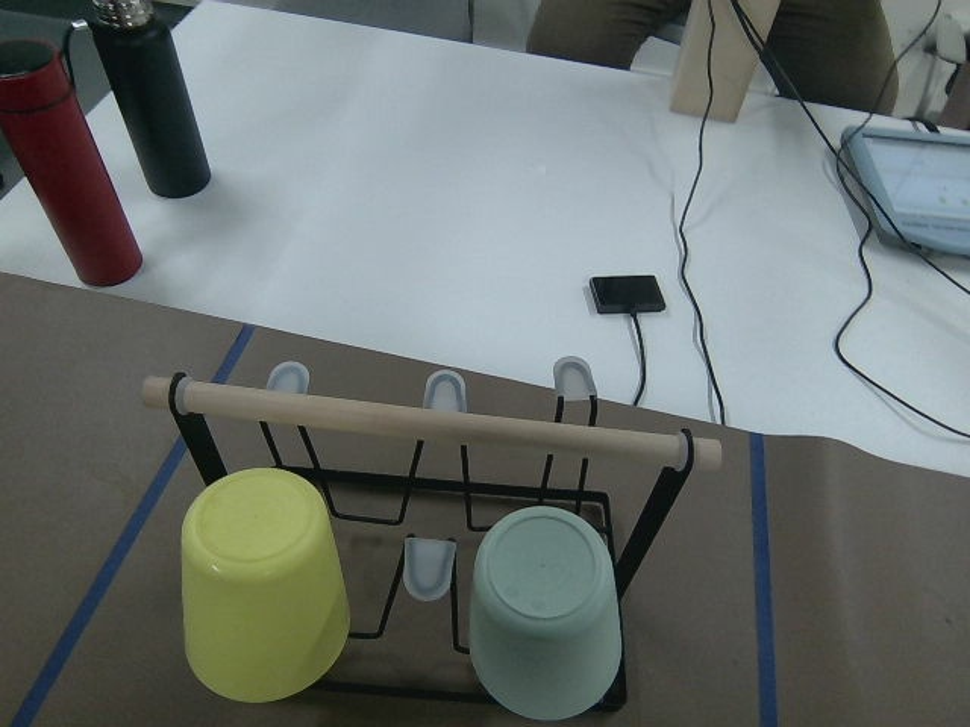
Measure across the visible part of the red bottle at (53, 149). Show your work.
Physical size ≈ 22.8 cm
Opposite edges: (9, 41), (108, 284)
Size in pixels = √((108 - 9)² + (284 - 41)²) = 262 px
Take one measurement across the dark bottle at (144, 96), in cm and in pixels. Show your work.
Physical size ≈ 7.0 cm
Opposite edges: (118, 106), (183, 82)
Size in pixels = √((183 - 118)² + (106 - 82)²) = 69 px
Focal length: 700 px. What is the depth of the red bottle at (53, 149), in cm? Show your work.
Distance from the camera = focal length × physical size / size in pixels = 700 × 22.8 / 262 = 60.9 cm
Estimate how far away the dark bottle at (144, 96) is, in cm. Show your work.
Distance from the camera = focal length × physical size / size in pixels = 700 × 7.0 / 69 = 71.0 cm
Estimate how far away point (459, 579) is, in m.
0.440
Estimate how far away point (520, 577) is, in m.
0.286
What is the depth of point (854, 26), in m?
1.091
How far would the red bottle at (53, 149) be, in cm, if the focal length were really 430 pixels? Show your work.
Distance from the camera = focal length × physical size / size in pixels = 430 × 22.8 / 262 = 37.4 cm
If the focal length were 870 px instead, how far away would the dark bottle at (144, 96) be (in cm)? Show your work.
Distance from the camera = focal length × physical size / size in pixels = 870 × 7.0 / 69 = 88.3 cm
